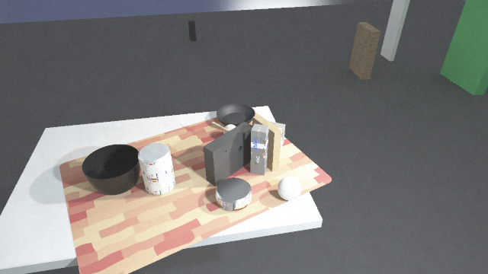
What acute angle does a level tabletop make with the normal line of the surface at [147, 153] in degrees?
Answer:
90
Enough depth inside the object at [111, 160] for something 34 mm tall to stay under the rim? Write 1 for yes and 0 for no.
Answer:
1
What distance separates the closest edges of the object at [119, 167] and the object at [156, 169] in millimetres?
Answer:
12
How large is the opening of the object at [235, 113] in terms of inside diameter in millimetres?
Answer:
121
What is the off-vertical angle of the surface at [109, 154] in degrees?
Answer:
10
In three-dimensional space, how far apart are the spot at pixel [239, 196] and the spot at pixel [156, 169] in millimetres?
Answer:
199
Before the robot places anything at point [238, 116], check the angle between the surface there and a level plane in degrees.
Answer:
1
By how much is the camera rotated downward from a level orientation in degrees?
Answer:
36
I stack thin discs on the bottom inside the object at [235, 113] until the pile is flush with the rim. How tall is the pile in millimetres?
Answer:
26
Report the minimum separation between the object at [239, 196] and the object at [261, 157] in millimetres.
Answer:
59
